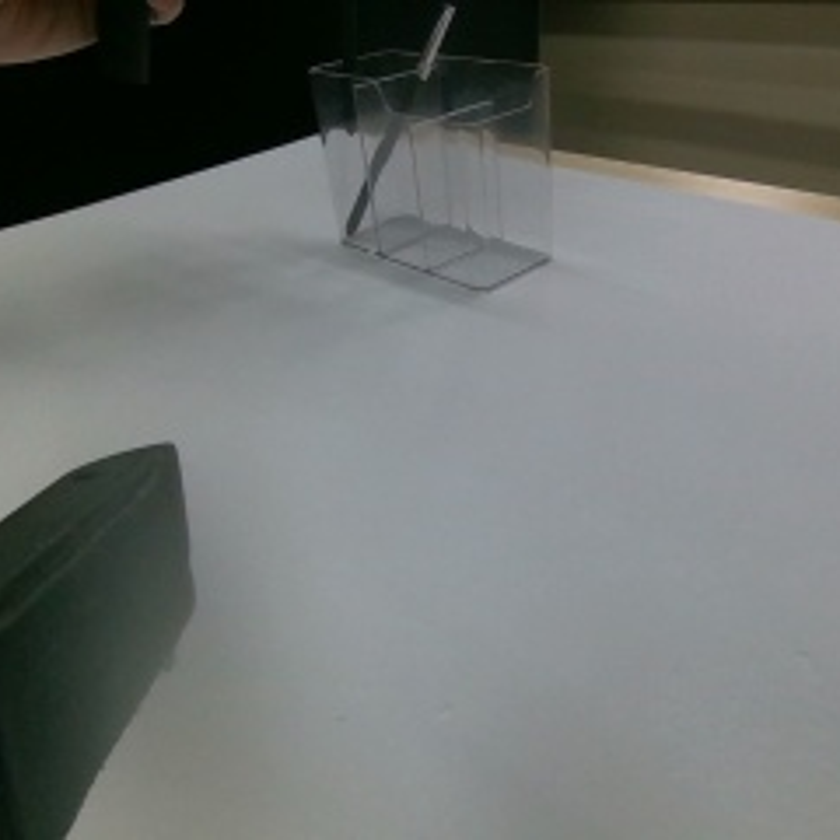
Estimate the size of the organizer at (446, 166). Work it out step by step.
Actual span ≈ 11.7 cm
Edge pixels: (432, 64), (432, 274)
Span in pixels = 274 − 64 = 210 px
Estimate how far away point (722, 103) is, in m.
1.515
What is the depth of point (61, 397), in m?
0.339
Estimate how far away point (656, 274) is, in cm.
39.7
